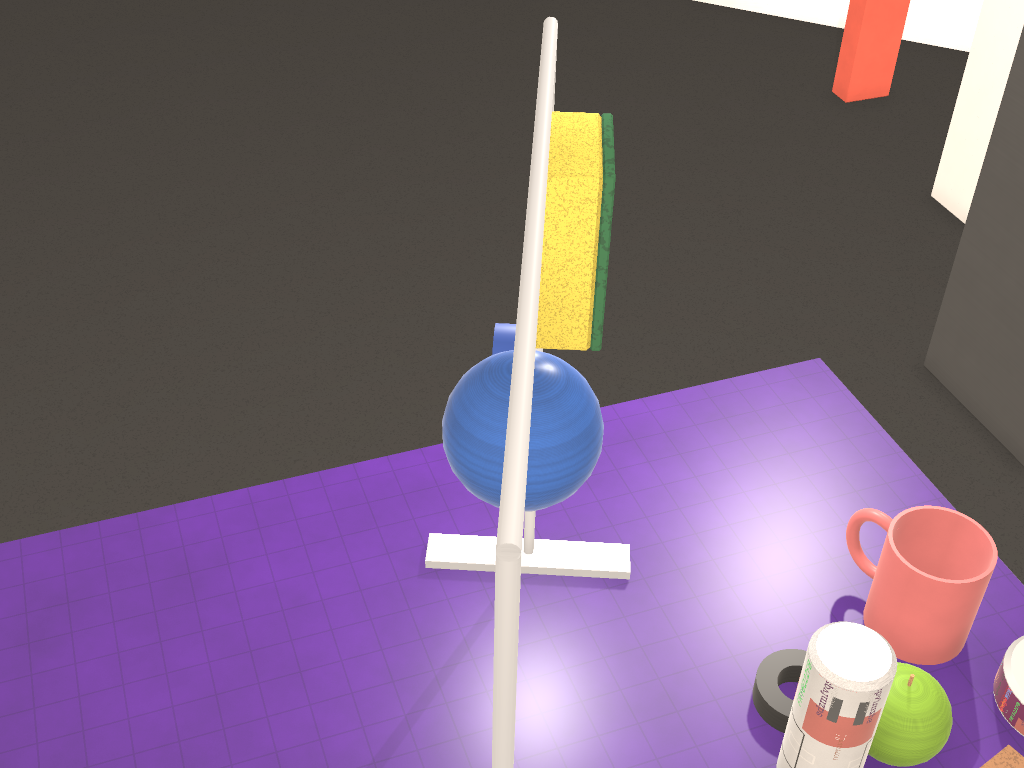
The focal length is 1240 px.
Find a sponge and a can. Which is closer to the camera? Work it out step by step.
Sponge: at (576, 231), depth ≈ 62.7 cm
Can: at (838, 698), depth ≈ 74.1 cm
Comparison: 62.7 < 74.1
Closer to the camera: sponge
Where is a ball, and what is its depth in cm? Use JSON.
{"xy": [552, 430], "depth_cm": 48.0}
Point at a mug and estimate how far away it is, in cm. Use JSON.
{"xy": [918, 598], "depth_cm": 87.3}
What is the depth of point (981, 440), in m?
2.23
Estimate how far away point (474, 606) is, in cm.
94.5
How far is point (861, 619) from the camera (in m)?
0.94
